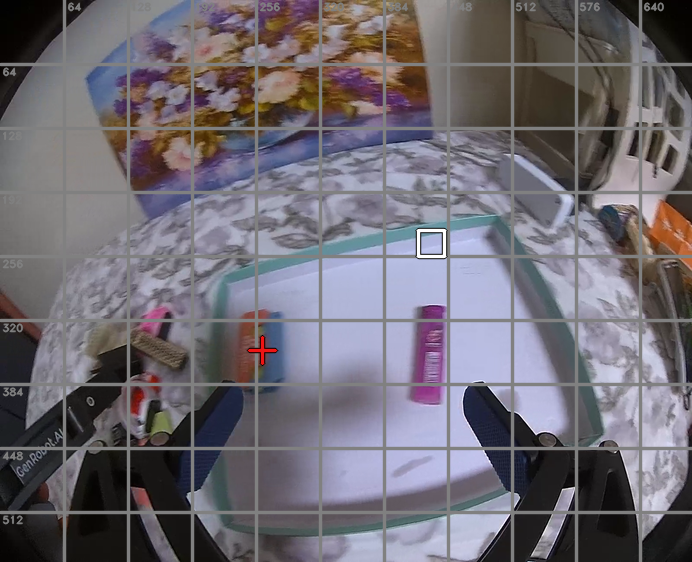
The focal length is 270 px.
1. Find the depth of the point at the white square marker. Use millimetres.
253 mm
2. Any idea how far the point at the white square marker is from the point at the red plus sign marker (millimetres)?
188 mm
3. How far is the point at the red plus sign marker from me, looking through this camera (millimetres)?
204 mm
